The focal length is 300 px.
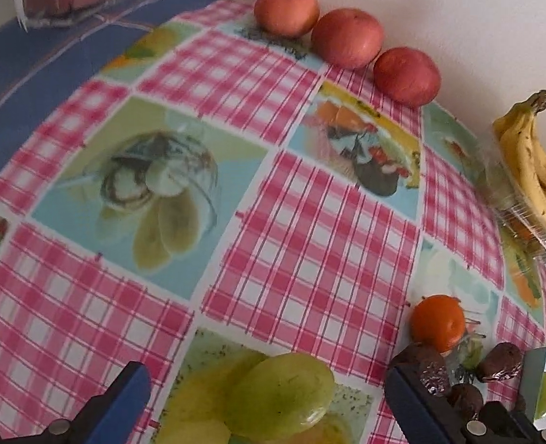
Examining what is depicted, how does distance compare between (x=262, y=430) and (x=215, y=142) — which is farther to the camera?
(x=215, y=142)

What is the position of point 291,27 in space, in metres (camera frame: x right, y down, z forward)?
(0.021, -0.216, 0.276)

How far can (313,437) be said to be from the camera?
128mm

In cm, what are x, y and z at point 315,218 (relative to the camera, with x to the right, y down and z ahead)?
(2.7, -0.3, 18.9)

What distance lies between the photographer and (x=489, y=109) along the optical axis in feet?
1.045

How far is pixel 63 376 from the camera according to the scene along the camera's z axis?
0.104m

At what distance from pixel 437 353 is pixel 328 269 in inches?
3.34

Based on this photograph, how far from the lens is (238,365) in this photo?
0.135m

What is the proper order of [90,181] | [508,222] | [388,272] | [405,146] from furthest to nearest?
1. [508,222]
2. [405,146]
3. [388,272]
4. [90,181]

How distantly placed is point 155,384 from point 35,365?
0.222 ft

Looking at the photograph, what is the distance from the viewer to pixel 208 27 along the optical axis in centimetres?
25.9

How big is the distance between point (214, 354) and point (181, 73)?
0.210m

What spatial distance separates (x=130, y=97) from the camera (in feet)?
0.630

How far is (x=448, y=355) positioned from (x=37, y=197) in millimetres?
302

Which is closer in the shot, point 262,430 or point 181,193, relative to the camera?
point 262,430

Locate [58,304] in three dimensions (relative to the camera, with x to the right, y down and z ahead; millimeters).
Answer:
(-111, 37, 120)

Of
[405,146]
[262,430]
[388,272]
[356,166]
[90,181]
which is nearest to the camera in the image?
[262,430]

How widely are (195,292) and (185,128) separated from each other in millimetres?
113

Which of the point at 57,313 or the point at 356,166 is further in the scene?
the point at 356,166

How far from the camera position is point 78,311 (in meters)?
0.122

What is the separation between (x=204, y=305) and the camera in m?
0.144

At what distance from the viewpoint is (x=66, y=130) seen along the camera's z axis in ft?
0.545

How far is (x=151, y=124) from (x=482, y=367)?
30.5 cm
